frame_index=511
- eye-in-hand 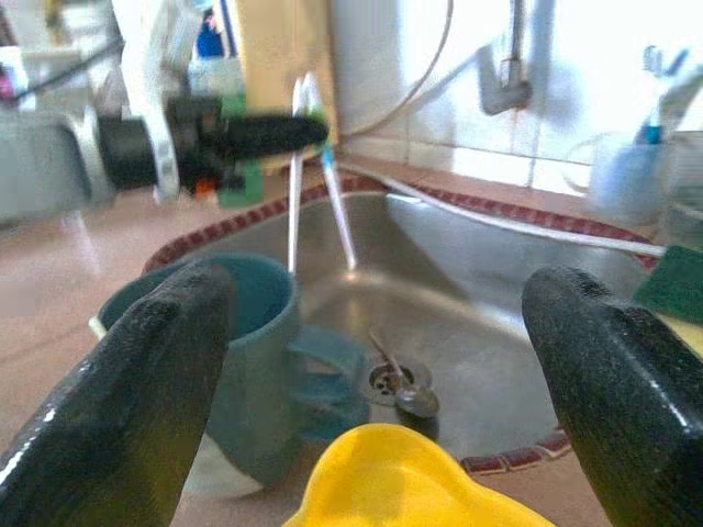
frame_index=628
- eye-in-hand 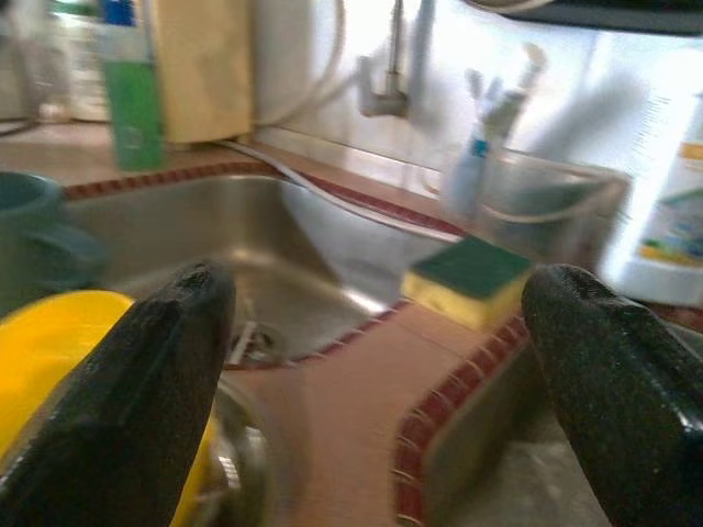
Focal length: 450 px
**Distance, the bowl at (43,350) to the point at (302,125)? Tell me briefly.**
Approximately 22.9 in.

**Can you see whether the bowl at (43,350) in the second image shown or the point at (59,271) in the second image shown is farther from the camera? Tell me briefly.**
It's the point at (59,271) in the second image shown.

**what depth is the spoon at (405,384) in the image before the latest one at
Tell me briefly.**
Close to 18.6 in.

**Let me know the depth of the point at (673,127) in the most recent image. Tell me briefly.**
Somewhere near 12.4 in.

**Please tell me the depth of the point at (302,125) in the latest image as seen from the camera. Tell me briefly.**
Its depth is about 27.5 in.

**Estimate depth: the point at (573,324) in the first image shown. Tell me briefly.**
That's 3.1 in.

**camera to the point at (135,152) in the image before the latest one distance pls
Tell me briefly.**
Estimated at 9.6 in.

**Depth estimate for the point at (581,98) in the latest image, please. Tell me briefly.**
Its depth is about 17.0 in.

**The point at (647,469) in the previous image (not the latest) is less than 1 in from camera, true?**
no

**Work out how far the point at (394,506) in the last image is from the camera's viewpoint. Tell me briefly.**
7.3 in from the camera.

